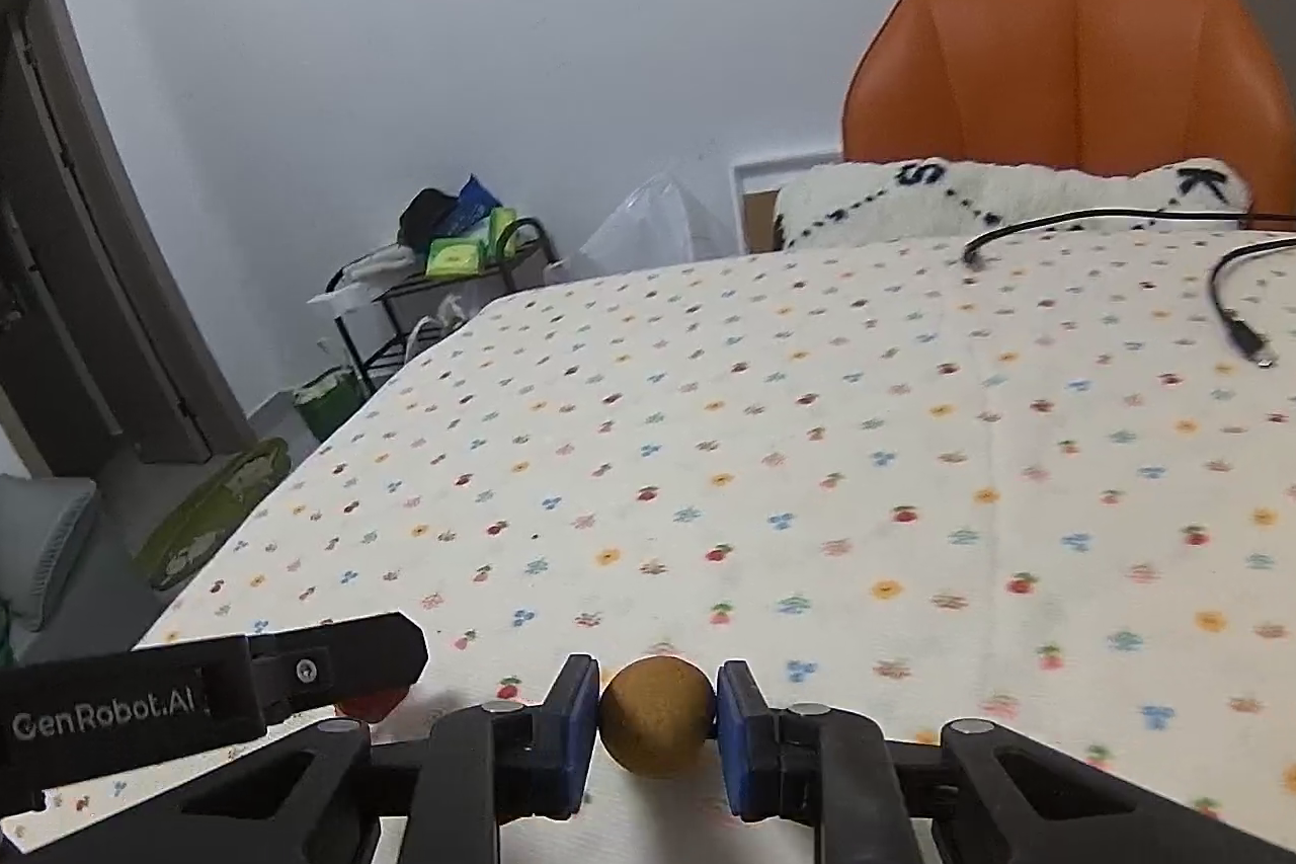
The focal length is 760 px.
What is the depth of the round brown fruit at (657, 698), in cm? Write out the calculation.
Actual span ≈ 2.2 cm
Edge pixels: (657, 655), (657, 778)
Span in the image = 778 - 655 = 123 px
Distance = focal length × actual span / span in the image = 760 × 2.2 / 123 = 13.6 cm
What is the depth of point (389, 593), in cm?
25.4
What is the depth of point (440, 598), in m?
0.243
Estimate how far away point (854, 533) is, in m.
0.214
